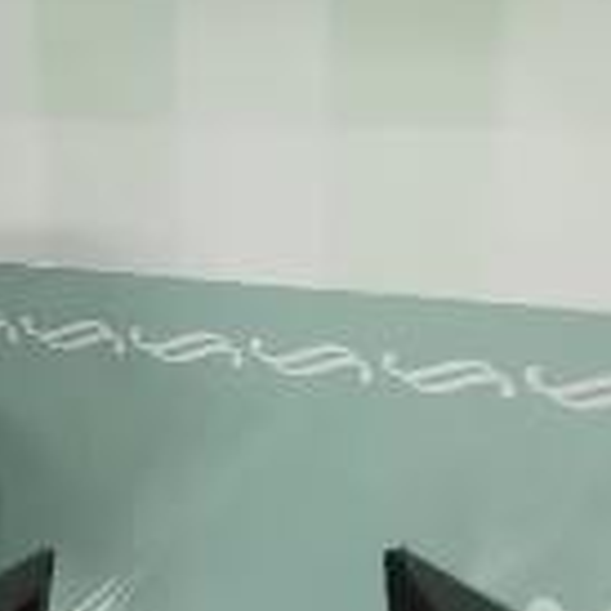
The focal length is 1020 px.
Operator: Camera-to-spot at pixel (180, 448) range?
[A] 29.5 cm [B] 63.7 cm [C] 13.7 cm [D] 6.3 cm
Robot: [A]
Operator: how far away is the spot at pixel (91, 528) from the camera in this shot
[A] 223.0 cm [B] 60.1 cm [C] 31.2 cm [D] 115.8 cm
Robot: [C]
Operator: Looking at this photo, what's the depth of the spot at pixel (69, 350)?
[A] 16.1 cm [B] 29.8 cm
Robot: [B]
